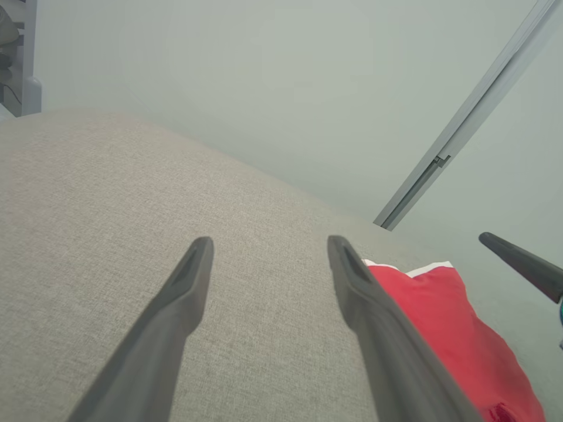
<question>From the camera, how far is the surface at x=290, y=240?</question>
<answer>Around 0.321 m</answer>
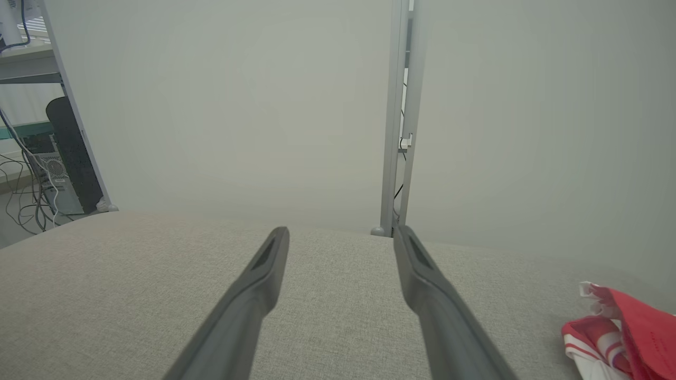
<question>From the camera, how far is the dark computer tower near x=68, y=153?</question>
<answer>Around 1.050 m</answer>
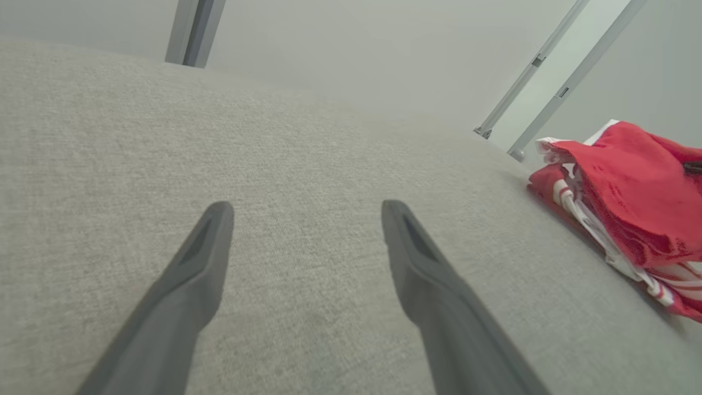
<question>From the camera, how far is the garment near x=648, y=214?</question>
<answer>Around 0.337 m</answer>
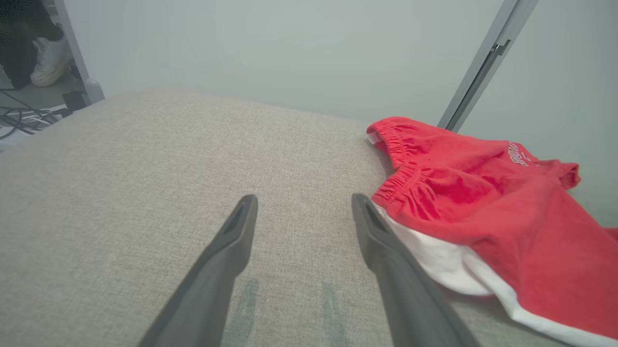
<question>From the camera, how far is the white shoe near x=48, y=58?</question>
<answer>Around 0.986 m</answer>
